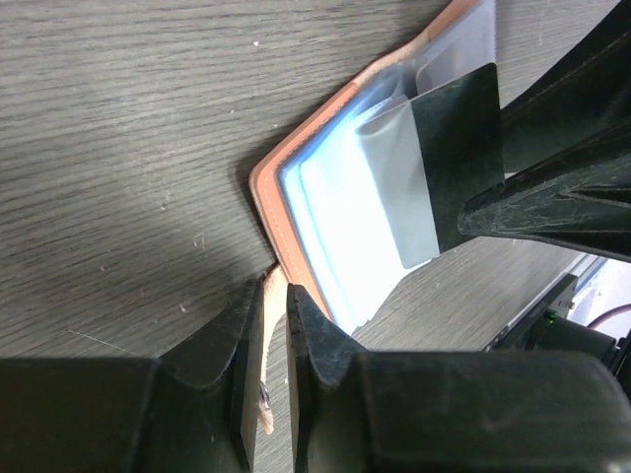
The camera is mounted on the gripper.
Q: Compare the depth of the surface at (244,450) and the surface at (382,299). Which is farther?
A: The surface at (382,299)
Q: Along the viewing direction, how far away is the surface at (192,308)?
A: Roughly 139 millimeters
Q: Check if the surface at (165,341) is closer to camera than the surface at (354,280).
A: Yes
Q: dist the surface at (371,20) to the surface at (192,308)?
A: Roughly 121 millimeters
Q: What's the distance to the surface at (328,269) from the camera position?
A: Roughly 169 millimeters
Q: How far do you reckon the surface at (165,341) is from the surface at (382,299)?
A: Roughly 109 millimeters
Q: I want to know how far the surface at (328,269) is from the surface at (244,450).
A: Roughly 88 millimeters
